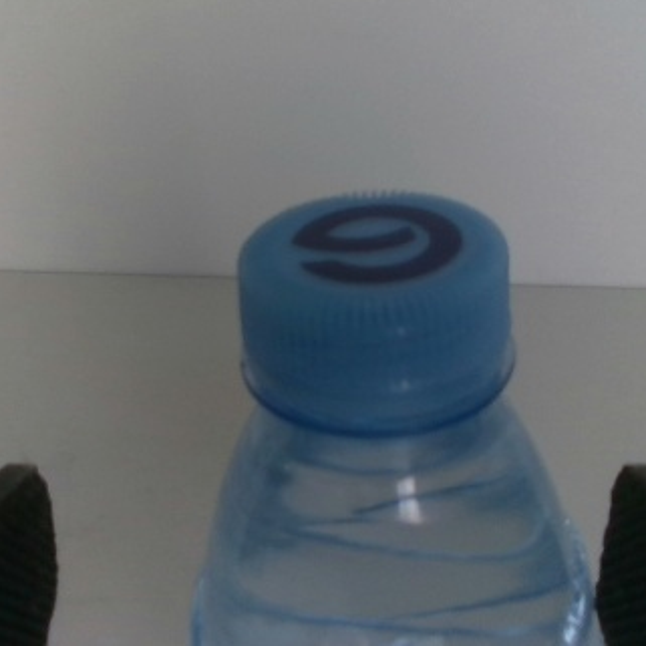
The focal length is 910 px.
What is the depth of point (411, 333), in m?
0.378
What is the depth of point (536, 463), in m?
0.309
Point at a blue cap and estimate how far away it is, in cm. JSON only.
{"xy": [373, 272], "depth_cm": 40.7}
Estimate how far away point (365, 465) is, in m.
0.318
